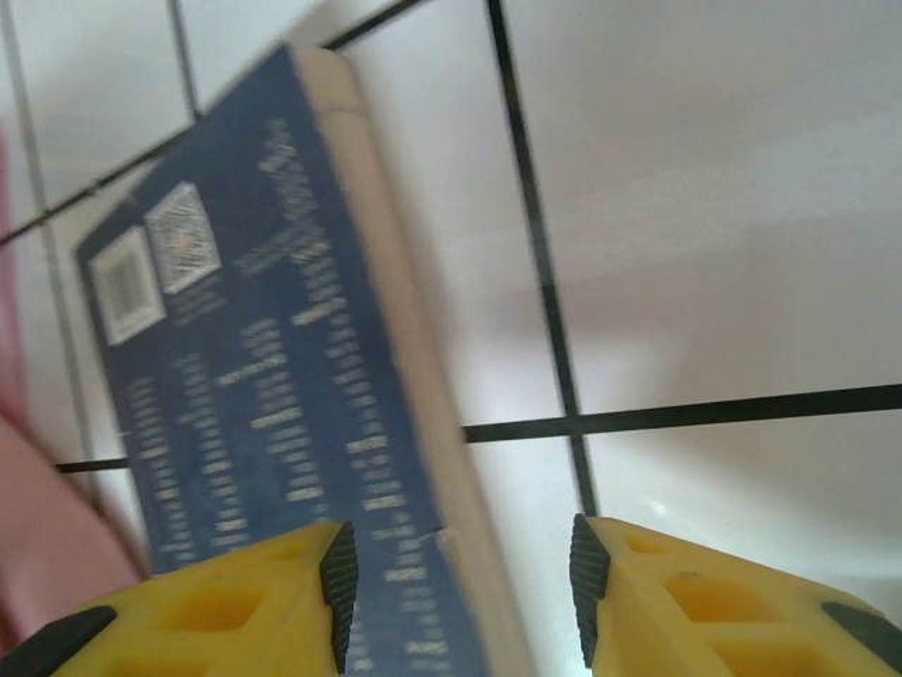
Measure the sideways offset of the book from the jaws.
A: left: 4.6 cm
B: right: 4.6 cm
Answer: A
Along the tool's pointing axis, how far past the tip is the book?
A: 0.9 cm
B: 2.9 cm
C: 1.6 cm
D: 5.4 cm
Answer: D
